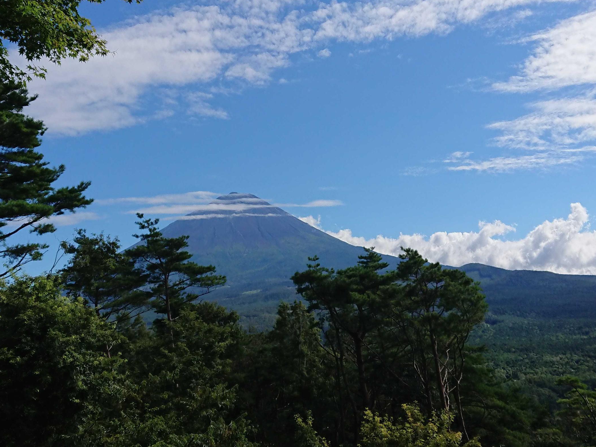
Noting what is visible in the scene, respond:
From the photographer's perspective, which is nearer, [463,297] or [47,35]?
[47,35]

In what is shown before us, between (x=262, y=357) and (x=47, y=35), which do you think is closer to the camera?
(x=47, y=35)

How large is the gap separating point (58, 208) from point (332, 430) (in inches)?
885

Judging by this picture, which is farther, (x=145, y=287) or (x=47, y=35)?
(x=145, y=287)

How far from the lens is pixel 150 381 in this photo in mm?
18796

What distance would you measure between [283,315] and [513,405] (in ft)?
53.7

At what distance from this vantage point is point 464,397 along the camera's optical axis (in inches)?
1235

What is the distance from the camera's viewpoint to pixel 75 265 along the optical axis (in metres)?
22.8

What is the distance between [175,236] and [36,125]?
15165 mm

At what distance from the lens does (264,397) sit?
1214 inches

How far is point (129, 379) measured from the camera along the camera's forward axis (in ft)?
55.8

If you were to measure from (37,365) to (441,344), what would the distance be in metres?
24.5

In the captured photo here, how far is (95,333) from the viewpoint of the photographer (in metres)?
11.1

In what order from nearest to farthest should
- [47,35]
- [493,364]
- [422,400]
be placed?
[47,35], [422,400], [493,364]

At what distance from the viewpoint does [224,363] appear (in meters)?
25.6

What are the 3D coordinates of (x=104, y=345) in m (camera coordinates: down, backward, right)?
(4.90, -18.18, -7.82)

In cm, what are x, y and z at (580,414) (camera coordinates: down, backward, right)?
(927, -2350, 1361)

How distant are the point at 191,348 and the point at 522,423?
22.1 meters

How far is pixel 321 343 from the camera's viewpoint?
32.5 meters

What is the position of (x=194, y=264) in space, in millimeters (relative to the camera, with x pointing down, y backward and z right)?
(2552, -28505, -6575)

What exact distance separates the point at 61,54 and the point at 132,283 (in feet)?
79.0

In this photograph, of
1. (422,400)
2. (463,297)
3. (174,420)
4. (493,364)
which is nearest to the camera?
(174,420)

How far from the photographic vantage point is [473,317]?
87.2ft
